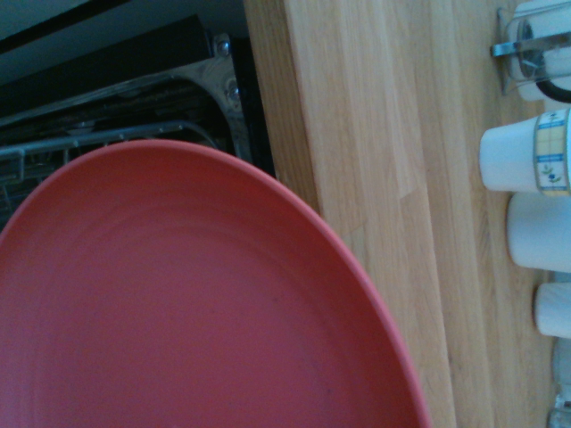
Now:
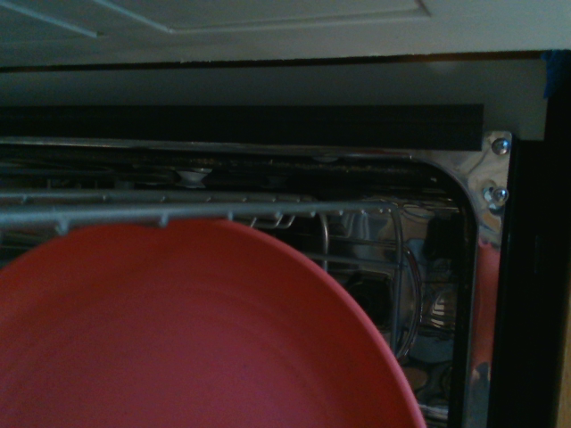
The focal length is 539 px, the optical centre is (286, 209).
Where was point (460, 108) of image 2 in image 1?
[173, 24]
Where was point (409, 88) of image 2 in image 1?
[146, 16]
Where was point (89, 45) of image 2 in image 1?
out of view
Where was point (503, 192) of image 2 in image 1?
[236, 90]
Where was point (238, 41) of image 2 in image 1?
out of view
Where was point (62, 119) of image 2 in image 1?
out of view
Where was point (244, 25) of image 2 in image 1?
out of view
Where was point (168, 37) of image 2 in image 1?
out of view
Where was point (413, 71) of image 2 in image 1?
[142, 0]
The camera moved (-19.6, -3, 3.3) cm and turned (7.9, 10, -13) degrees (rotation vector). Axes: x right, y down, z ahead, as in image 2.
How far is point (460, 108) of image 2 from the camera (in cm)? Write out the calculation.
In image 1: (173, 24)
Lens distortion: small
With the camera's turn undone = (173, 24) rotated by (-7.9, -10, 13) degrees = (115, 66)
Shift in x = 115 - 460 = -345 px
Pixels from centre = 115 - 286 = -171 px
Depth = (focal length * move right - pixels from centre * move ahead) / shift = (539 * (-19.6) - (-171) * 3.3) / (-345) = (-10564.4 - (-564.3)) / (-345) = -10000.1 / (-345) = 29.0 cm
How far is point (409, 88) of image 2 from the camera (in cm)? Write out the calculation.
In image 1: (146, 16)
Lens distortion: small
With the camera's turn undone = (146, 16) rotated by (-7.9, -10, 13) degrees = (90, 51)
Shift in x = 90 - 409 = -319 px
Pixels from centre = 90 - 286 = -196 px
Depth = (focal length * move right - pixels from centre * move ahead) / shift = (539 * (-19.6) - (-196) * 3.3) / (-319) = (-10564.4 - (-646.8)) / (-319) = -9917.6 / (-319) = 31.1 cm
